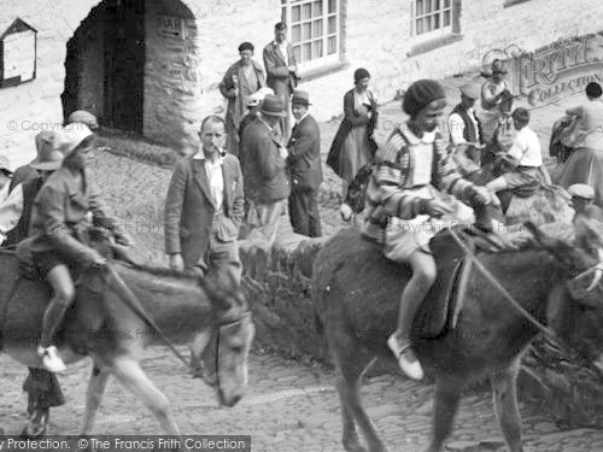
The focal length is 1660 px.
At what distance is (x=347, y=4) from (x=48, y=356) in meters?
12.1

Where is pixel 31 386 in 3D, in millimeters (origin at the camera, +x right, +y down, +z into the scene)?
(-1922, 1144, 11848)

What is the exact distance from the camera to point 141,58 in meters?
20.6

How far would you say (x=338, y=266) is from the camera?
1157cm

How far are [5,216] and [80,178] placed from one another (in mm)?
1002

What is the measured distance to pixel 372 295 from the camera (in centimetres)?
1120

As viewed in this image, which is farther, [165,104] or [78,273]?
[165,104]

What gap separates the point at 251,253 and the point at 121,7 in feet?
24.3

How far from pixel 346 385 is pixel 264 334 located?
8.65 feet

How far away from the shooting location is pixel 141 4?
20.3 metres

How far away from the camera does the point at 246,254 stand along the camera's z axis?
14.1 meters

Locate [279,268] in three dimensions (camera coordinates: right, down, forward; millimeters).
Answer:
(-183, 346, 13632)

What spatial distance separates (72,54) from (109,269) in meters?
9.96

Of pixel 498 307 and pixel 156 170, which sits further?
pixel 156 170

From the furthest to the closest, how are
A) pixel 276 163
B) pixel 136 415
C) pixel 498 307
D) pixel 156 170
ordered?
pixel 156 170, pixel 276 163, pixel 136 415, pixel 498 307

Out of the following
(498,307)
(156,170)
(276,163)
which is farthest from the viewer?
(156,170)

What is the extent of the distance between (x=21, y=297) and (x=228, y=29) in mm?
9490

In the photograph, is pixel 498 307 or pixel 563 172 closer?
pixel 498 307

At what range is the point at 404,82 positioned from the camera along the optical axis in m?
23.6

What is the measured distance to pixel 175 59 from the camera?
793 inches

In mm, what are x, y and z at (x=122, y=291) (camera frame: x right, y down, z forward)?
(-1191, 433, 11059)

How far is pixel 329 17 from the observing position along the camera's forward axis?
882 inches

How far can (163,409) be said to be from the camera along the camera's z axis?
1086 cm
